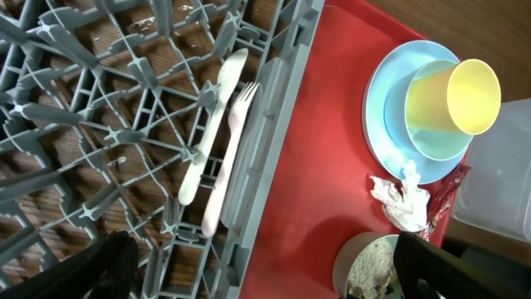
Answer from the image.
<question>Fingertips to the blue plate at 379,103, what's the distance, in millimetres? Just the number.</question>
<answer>298</answer>
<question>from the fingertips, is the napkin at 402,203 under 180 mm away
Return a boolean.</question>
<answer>False</answer>
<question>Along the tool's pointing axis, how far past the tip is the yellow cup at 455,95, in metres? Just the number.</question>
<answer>0.203</answer>
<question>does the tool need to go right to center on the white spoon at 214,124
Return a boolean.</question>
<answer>False</answer>
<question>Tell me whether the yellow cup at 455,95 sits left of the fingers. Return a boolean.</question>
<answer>False</answer>
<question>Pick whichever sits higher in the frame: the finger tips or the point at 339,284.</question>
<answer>The finger tips</answer>
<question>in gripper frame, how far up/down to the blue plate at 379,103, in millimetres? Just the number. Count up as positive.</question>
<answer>-24</answer>
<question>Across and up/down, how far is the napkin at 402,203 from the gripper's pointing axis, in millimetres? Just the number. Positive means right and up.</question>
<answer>(172, -136)</answer>
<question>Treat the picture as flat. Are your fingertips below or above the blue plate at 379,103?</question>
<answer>Below</answer>
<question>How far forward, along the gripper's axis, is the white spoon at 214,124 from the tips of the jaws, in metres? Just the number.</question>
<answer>0.168</answer>
